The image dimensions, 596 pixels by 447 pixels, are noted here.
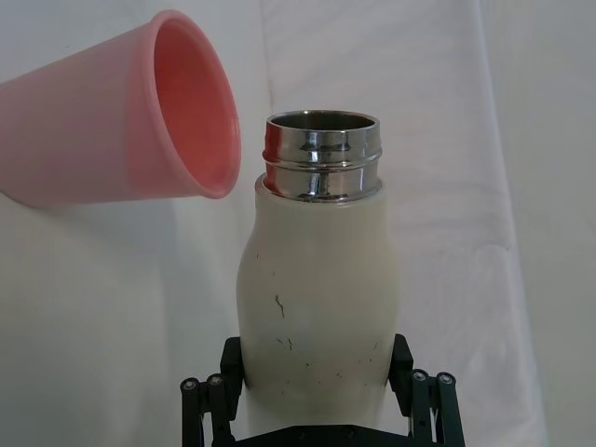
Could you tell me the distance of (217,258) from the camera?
32.1cm

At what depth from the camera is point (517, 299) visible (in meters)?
0.463

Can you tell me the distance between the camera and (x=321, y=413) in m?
0.144

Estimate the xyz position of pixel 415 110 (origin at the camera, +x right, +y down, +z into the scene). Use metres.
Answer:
(0.155, -0.161, 0.492)

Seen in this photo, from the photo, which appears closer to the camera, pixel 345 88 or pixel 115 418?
pixel 115 418

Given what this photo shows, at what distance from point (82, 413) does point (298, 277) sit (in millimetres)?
128

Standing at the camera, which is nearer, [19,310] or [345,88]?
[19,310]

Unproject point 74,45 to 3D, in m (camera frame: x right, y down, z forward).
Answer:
(-0.121, -0.099, 0.195)

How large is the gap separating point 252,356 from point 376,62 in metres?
0.477

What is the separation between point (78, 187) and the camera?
0.453 ft

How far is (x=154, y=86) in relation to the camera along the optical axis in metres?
0.110

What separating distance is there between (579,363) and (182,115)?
599 mm

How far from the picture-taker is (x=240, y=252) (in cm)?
37.4

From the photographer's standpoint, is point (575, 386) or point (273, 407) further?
point (575, 386)

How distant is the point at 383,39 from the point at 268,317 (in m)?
0.494

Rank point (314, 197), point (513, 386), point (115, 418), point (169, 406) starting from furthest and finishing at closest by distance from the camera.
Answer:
point (513, 386) → point (169, 406) → point (115, 418) → point (314, 197)

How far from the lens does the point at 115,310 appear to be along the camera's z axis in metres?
0.195

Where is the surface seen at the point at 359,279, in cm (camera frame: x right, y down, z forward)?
(2.0, 1.7, 12.3)

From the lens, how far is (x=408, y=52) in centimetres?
49.8

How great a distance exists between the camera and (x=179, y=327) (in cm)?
25.0

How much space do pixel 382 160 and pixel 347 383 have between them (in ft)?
1.323

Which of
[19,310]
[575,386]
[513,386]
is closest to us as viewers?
[19,310]
